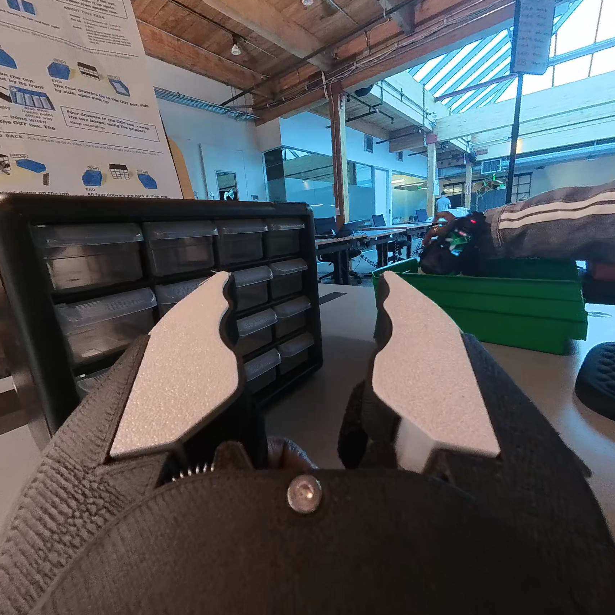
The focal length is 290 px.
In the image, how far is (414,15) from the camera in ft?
11.368

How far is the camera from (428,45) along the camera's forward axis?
347.5cm

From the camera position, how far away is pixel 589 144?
15.874ft

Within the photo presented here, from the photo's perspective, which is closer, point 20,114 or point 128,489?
point 128,489

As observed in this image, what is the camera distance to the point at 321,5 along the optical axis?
330.6 centimetres

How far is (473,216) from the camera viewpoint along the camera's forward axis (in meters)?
0.451

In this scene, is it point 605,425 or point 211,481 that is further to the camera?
point 605,425

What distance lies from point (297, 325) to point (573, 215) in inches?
15.90

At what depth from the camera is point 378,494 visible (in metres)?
0.051

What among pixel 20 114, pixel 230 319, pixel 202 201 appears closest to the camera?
pixel 230 319

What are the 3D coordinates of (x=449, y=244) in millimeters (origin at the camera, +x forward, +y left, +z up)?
(453, -223, 102)

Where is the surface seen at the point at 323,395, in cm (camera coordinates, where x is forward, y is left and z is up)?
(33.6, -1.8, -9.9)

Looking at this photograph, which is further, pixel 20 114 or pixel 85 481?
pixel 20 114

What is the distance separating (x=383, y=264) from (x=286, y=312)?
4422 mm

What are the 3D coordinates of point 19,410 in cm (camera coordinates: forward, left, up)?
(35.6, 34.7, -12.2)

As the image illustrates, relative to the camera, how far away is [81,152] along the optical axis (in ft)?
1.302

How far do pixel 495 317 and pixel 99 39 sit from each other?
2.375ft

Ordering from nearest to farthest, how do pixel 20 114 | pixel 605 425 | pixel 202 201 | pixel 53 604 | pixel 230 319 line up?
pixel 53 604, pixel 230 319, pixel 202 201, pixel 605 425, pixel 20 114

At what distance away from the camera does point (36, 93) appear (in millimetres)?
368

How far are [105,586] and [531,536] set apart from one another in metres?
0.065

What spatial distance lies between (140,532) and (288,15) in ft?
16.385

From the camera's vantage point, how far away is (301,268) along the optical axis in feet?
1.084
